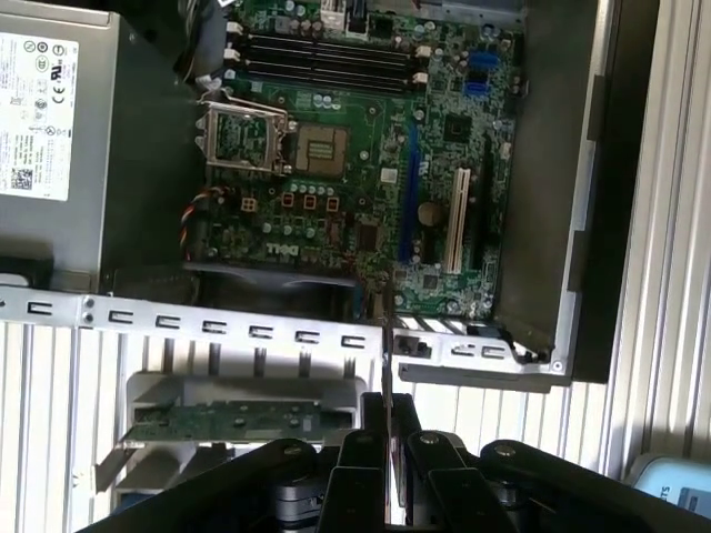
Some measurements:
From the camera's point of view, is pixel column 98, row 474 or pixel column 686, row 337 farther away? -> Pixel column 686, row 337
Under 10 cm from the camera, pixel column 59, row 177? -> No
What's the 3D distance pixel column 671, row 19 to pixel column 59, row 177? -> 47.8 cm
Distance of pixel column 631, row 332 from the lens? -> 39.3 cm
